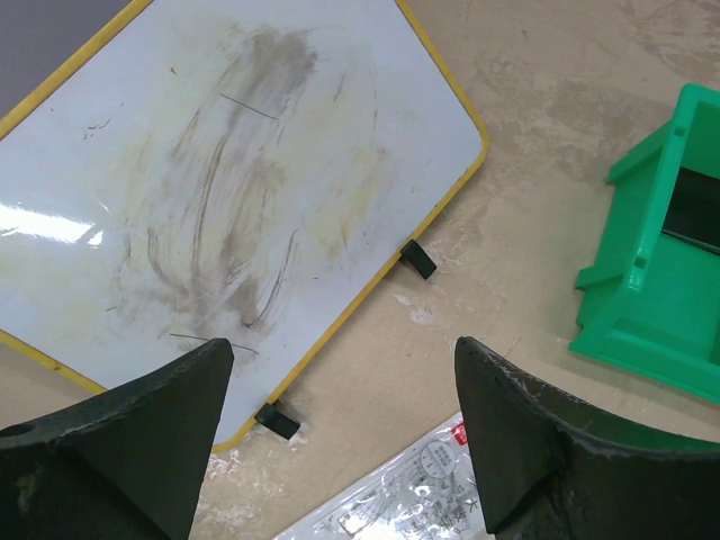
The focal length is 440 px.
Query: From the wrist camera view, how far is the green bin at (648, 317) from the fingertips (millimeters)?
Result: 286 millimeters
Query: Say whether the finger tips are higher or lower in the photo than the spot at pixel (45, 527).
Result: higher
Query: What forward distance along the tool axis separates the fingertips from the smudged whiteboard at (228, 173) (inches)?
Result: 5.2 inches
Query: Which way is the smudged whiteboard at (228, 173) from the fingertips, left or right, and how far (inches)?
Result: left by 2.8 inches
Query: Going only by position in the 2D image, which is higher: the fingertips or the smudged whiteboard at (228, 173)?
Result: the smudged whiteboard at (228, 173)
